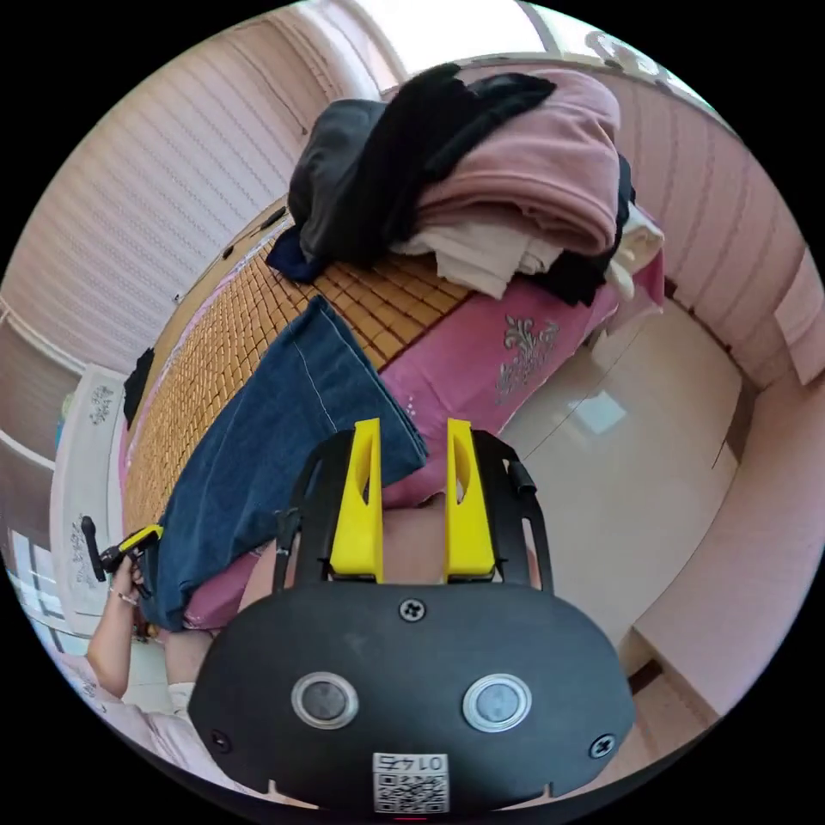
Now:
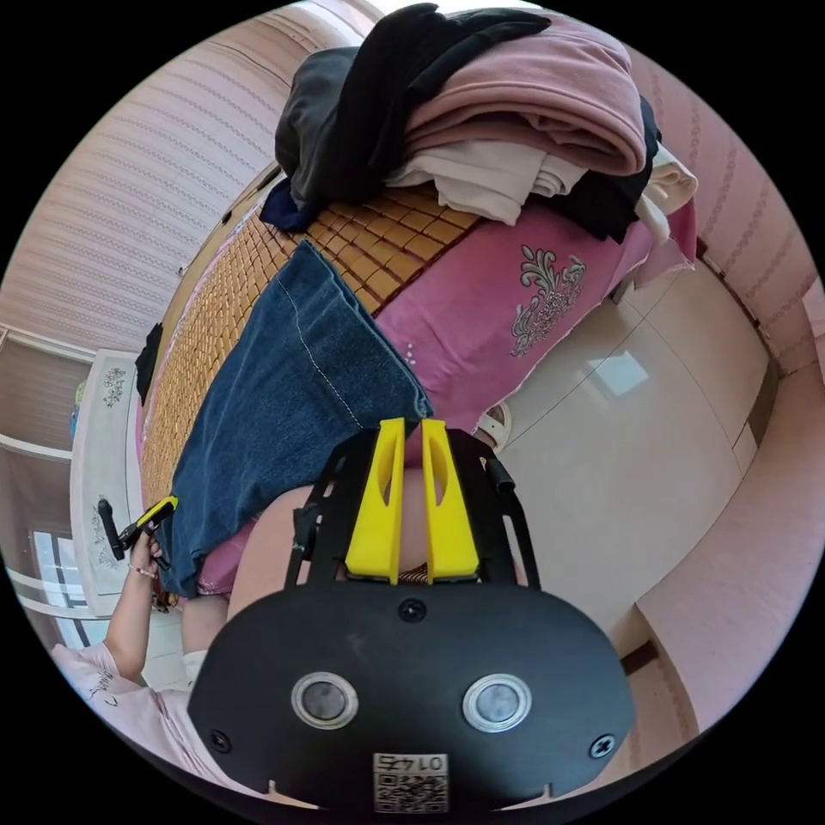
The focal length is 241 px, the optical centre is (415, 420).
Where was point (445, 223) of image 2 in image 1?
[442, 293]
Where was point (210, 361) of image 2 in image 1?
[210, 396]
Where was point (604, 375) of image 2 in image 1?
[583, 415]
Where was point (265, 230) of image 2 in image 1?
[270, 275]
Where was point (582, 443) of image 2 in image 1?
[562, 482]
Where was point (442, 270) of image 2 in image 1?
[439, 335]
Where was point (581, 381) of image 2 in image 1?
[560, 423]
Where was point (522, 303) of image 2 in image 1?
[505, 362]
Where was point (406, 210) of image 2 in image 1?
[409, 278]
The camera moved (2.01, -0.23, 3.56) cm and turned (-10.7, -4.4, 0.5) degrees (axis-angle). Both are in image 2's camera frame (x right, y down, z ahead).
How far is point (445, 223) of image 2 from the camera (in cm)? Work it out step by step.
In image 1: (442, 293)
Lens distortion: too large to triangulate
Estimated depth ≈ 19.6 cm
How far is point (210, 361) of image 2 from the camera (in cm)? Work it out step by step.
In image 1: (210, 396)
Lens distortion: too large to triangulate
Estimated depth ≈ 39.5 cm
